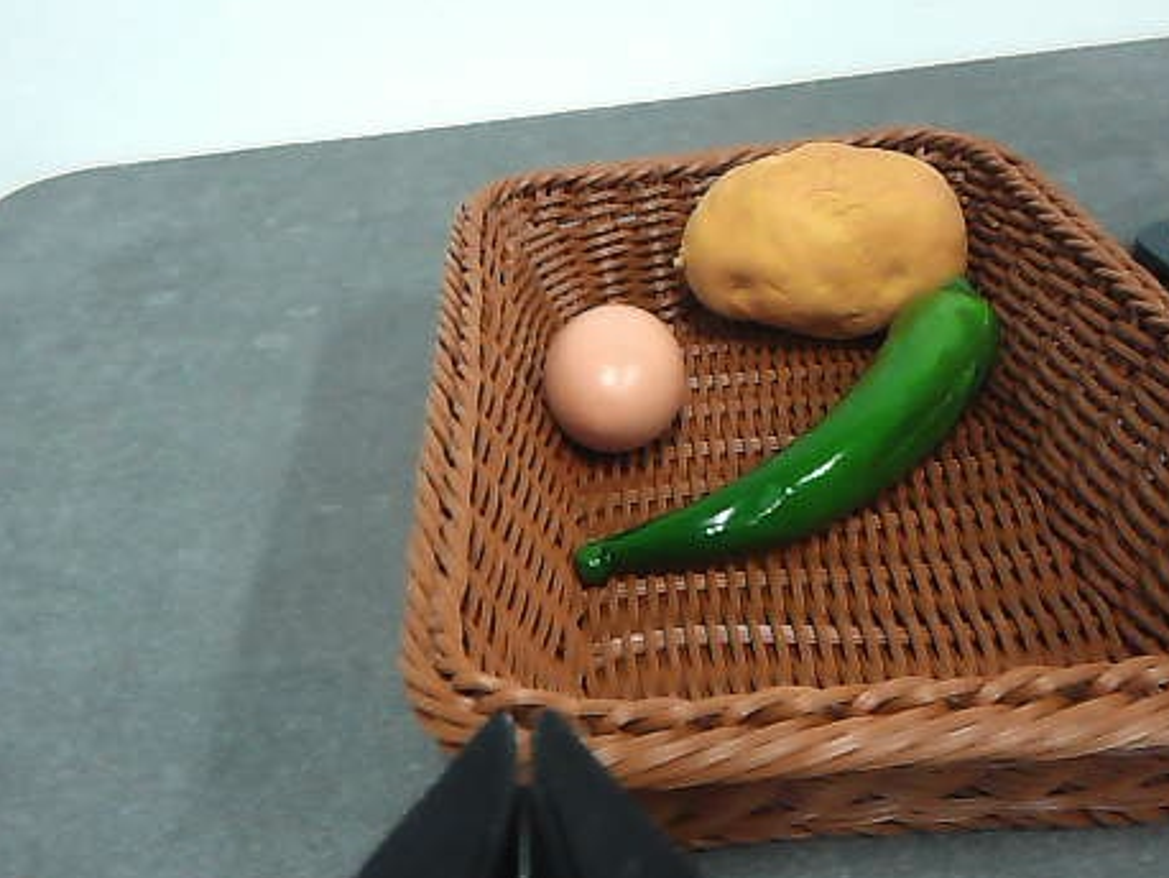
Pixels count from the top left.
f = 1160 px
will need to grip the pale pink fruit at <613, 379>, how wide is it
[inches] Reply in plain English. The pale pink fruit at <613, 379>: about 1.7 in.
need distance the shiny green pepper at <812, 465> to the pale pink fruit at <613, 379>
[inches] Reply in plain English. Best guess: 2.5 in.
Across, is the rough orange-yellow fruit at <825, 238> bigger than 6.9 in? no
